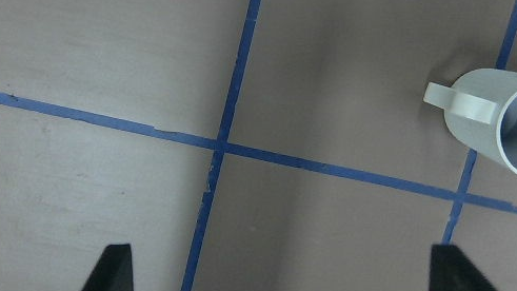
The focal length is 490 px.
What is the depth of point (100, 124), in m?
0.45
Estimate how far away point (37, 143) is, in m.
0.44
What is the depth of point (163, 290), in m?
0.47
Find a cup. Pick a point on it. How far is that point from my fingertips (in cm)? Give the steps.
Where the fingertips would meet: at (277, 255), depth ≈ 16.0 cm
Cup: at (514, 116), depth ≈ 46.4 cm
Ahead = object depth - fingertip depth = 46.4 - 16.0 = 30.4 cm
Right of the fingertips ≈ 24.9 cm
Down from the fingertips ≈ -2.2 cm
Distance = sqrt(ahead^2 + right^2 + down^2) = sqrt(30.4^2 + 24.9^2 + (-2.2)^2) = 39.4 cm
